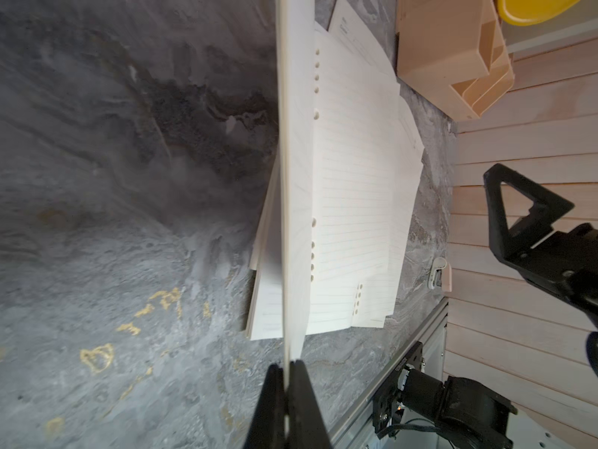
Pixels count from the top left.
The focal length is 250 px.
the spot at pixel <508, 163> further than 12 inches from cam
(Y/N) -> Y
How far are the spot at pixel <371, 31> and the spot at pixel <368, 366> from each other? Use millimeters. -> 413 millimeters
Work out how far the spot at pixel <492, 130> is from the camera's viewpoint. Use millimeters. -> About 595 millimeters from the camera.
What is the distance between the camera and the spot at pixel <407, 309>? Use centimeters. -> It's roughly 47.5 centimeters from the lens.
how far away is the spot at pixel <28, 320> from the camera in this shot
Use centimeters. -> 10.8 centimeters.
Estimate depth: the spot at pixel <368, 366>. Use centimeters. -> I'd say 37.6 centimeters.
